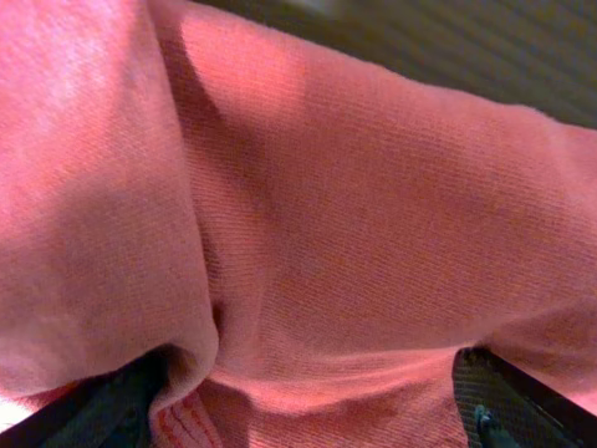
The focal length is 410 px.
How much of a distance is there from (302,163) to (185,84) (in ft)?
0.08

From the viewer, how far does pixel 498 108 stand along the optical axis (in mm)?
77

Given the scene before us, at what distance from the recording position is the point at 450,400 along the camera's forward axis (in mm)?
100

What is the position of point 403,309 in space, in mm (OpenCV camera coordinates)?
(20, 17, 78)

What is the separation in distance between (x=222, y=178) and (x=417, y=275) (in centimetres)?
4.1

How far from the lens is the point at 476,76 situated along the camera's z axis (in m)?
0.08

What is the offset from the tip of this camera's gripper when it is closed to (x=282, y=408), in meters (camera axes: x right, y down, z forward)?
(-0.005, 0.012, 0.004)

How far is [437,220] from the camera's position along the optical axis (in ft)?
0.25

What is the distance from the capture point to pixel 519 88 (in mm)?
81

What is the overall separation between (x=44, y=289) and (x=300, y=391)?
0.194 feet

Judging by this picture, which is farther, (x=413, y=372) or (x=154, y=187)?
(x=413, y=372)

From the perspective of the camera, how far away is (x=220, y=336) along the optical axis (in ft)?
0.27

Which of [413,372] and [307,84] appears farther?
[413,372]

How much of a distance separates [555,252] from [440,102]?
36mm

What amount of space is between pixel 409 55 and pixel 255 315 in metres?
0.06

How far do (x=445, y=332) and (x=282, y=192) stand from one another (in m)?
0.04

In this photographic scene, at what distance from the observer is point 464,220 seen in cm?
7.5

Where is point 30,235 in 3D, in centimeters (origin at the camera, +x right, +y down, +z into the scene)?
(-4.1, 0.2, 6.2)

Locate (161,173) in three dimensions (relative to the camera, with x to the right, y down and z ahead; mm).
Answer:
(-22, -8, 66)

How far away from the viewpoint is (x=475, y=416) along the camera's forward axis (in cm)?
8.9

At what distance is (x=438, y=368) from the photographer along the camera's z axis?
9.7 cm

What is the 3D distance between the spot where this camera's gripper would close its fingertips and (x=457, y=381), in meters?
0.04

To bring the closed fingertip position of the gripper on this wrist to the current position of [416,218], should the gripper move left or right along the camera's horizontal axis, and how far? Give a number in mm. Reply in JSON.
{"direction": "right", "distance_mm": 21}

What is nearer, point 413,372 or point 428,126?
point 428,126
